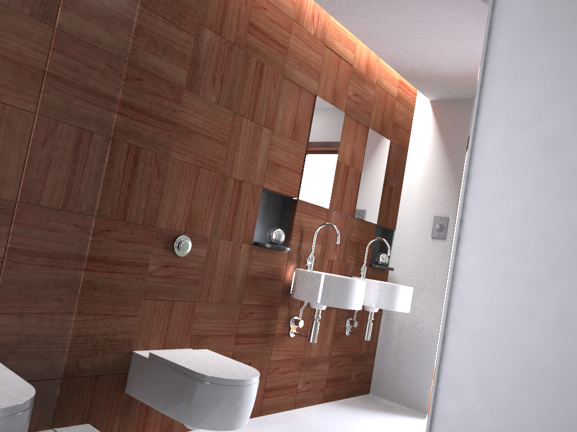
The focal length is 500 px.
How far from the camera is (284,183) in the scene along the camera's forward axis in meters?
1.38

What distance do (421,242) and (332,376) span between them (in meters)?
0.38

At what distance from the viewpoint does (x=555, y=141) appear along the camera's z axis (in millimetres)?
987

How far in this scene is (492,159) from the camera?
1056mm

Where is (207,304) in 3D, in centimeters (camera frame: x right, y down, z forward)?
(-24, 26, 149)

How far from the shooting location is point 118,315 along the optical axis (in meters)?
1.76

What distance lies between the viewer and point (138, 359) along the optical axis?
1643 mm

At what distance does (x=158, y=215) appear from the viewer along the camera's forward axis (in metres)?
1.71

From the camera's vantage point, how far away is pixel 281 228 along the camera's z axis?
53.5 inches

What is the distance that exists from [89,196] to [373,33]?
49.3 inches

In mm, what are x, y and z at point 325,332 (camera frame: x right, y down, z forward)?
(91, 283, 1214)

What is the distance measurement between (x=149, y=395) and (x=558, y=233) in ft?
4.14

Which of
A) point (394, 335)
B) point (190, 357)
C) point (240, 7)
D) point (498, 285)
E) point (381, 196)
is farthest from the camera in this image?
point (240, 7)

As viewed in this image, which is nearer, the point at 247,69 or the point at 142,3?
the point at 247,69

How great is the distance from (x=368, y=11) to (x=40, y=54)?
118cm

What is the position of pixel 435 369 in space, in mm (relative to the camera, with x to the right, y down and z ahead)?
(304, 319, 1035)

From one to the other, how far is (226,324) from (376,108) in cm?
72

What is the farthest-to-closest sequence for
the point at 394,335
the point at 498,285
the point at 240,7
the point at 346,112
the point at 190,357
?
1. the point at 240,7
2. the point at 190,357
3. the point at 346,112
4. the point at 394,335
5. the point at 498,285

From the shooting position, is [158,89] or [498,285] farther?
[158,89]

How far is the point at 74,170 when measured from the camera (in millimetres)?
1884

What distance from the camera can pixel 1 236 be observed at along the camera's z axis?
67.5 inches

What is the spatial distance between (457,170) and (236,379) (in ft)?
2.62

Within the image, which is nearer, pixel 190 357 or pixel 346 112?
pixel 346 112
